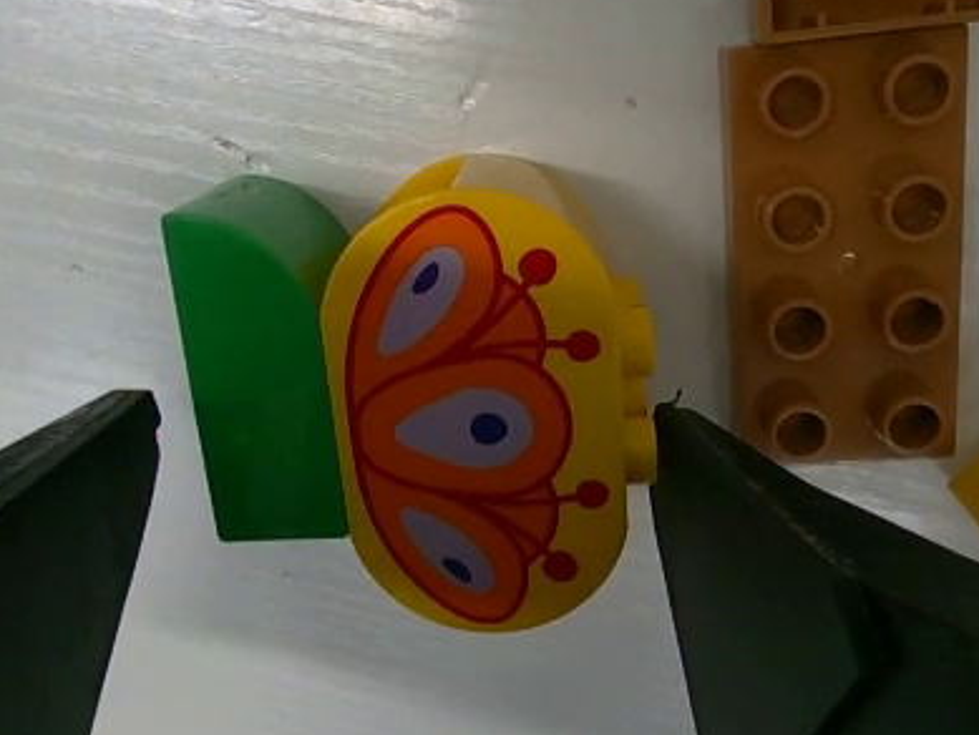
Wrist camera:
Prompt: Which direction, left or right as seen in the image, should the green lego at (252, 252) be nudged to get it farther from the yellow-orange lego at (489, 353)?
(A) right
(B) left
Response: B

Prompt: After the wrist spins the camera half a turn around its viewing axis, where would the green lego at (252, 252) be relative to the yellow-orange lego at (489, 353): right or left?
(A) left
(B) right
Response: B

